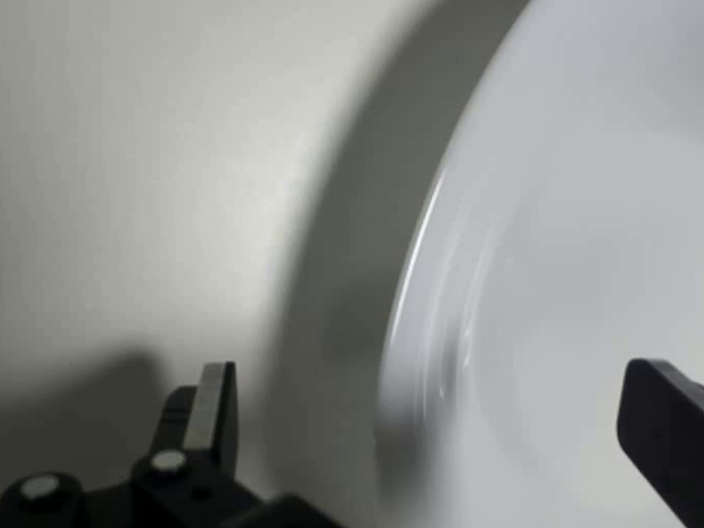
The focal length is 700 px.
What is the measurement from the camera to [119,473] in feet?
0.56

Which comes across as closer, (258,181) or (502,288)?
(258,181)

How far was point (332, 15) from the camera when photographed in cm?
18.6

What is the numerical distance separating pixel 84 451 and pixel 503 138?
0.13 metres

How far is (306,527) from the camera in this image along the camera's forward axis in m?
0.09

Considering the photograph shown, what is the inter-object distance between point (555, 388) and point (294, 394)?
0.08 metres

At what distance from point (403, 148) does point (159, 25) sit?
7.1cm

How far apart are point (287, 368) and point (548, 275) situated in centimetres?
8.3

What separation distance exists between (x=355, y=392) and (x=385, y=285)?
31 millimetres

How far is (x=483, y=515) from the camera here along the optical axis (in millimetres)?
204

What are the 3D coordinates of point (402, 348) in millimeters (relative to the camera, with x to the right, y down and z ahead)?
(12, 20, 165)

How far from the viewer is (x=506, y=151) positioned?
0.19m

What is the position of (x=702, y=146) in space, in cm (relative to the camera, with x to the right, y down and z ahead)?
(10.7, -3.6, 23.1)

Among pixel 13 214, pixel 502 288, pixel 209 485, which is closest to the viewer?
pixel 209 485

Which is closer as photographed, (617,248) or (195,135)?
(195,135)

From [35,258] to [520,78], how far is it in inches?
4.86

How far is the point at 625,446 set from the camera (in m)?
0.17

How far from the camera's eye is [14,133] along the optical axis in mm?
156

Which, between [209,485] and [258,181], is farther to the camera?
[258,181]

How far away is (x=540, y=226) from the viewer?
0.691ft

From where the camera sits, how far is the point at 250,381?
0.18 meters

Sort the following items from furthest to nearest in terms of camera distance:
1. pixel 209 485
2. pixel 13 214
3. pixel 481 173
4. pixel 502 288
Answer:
pixel 502 288, pixel 481 173, pixel 13 214, pixel 209 485

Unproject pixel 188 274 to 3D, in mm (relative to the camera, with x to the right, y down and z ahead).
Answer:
(-41, 3, 175)
